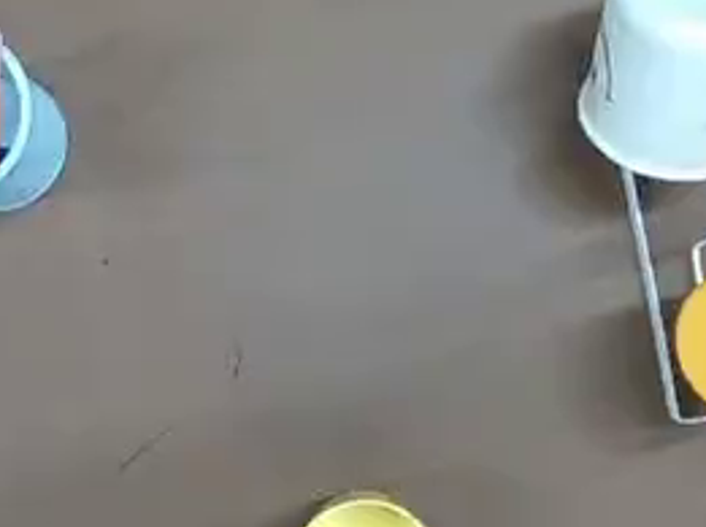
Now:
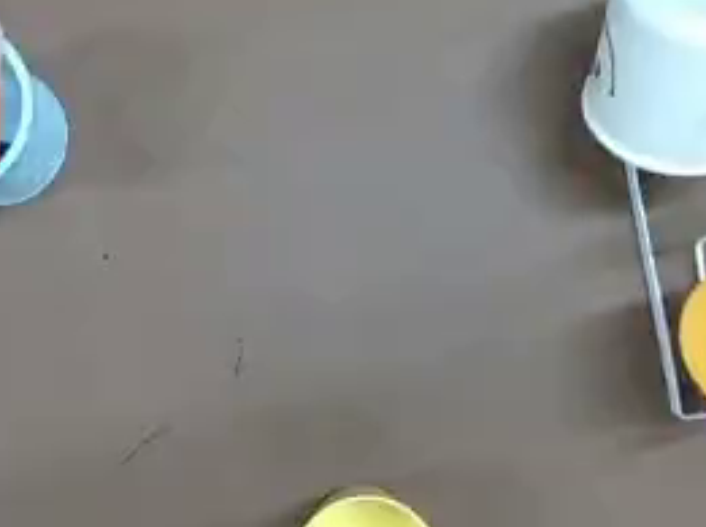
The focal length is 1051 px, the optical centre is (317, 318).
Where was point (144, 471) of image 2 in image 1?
[143, 475]
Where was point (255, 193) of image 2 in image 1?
[253, 198]
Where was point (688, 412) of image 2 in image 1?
[685, 415]
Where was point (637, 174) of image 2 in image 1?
[634, 179]
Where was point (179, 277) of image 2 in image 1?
[178, 281]
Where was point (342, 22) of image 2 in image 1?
[339, 28]
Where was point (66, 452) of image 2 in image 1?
[65, 457]
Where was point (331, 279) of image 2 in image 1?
[329, 284]
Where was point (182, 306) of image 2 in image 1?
[181, 311]
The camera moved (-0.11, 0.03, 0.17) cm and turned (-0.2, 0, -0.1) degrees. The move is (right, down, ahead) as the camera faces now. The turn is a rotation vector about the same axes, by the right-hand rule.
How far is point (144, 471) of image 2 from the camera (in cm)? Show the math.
In image 1: (143, 475)
Lens distortion: small
Corrected for the turn = (143, 475) rotated by (0.2, 0, 0.1) degrees = (143, 471)
Shift in x = 143 - 144 = -1 px, too small to triangulate
Estimated depth: about 62.0 cm
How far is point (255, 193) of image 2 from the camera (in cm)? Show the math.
In image 1: (253, 198)
Lens distortion: small
Corrected for the turn = (253, 198) rotated by (0.2, 0, 0.1) degrees = (253, 194)
Shift in x = 253 - 255 = -2 px, too small to triangulate
Estimated depth: about 61.4 cm
